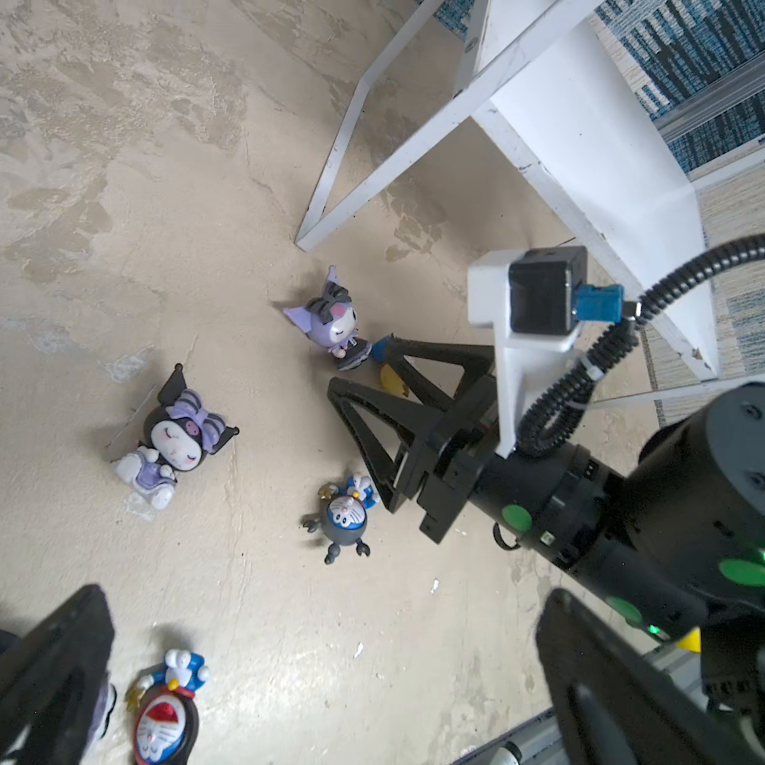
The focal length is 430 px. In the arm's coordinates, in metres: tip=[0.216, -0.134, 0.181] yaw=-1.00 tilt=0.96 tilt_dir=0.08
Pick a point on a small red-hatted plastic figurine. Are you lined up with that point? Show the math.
Small red-hatted plastic figurine: pixel (164, 722)
Spot straight below the gripper: (149, 569)
Gap right in the image ≈ 0.009 m
Gap up in the image ≈ -0.059 m
Image right, in the arm's axes = (cos(yaw), sin(yaw)) = (cos(-1.00), sin(-1.00)) = (0.540, -0.841)
Image up, in the arm's axes = (-sin(yaw), cos(yaw)) = (0.841, 0.540)
Move = gap right * image right + gap up * image up = 0.009 * (0.540, -0.841) + (-0.059) * (0.841, 0.540) = (-0.045, -0.039) m
Target = tip + move = (0.216, -0.134) + (-0.045, -0.039) = (0.171, -0.173) m
Distance to move = sqrt((-0.045)^2 + (-0.039)^2) = 0.060 m
Lined up (within 0.02 m)? 0.060 >= 0.02, so no
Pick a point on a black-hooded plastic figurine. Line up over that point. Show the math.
Black-hooded plastic figurine: pixel (177, 440)
Spot straight below the gripper: (149, 569)
Gap right in the image ≈ -0.002 m
Gap up in the image ≈ 0.057 m
Image right, in the arm's axes = (cos(yaw), sin(yaw)) = (cos(-1.00), sin(-1.00)) = (0.540, -0.841)
Image up, in the arm's axes = (-sin(yaw), cos(yaw)) = (0.841, 0.540)
Move = gap right * image right + gap up * image up = -0.002 * (0.540, -0.841) + 0.057 * (0.841, 0.540) = (0.047, 0.032) m
Target = tip + move = (0.216, -0.134) + (0.047, 0.032) = (0.263, -0.102) m
Distance to move = sqrt(0.047^2 + 0.032^2) = 0.057 m
Lined up to begin with (within 0.02 m)? 0.057 >= 0.02, so no
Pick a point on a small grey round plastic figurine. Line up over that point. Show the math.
Small grey round plastic figurine: pixel (343, 520)
Spot straight below the gripper: (149, 569)
Gap right in the image ≈ 0.106 m
Gap up in the image ≈ 0.022 m
Image right, in the arm's axes = (cos(yaw), sin(yaw)) = (cos(-1.00), sin(-1.00)) = (0.540, -0.841)
Image up, in the arm's axes = (-sin(yaw), cos(yaw)) = (0.841, 0.540)
Move = gap right * image right + gap up * image up = 0.106 * (0.540, -0.841) + 0.022 * (0.841, 0.540) = (0.076, -0.077) m
Target = tip + move = (0.216, -0.134) + (0.076, -0.077) = (0.292, -0.211) m
Distance to move = sqrt(0.076^2 + (-0.077)^2) = 0.108 m
Lined up to begin with (within 0.02 m)? 0.108 >= 0.02, so no
